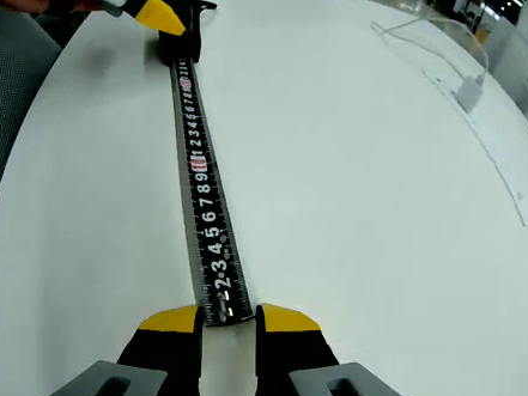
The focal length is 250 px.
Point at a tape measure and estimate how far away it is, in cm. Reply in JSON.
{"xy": [217, 269], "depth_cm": 12.9}
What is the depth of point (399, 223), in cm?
15.1
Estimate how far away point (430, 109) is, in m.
0.22
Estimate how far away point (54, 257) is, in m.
0.13
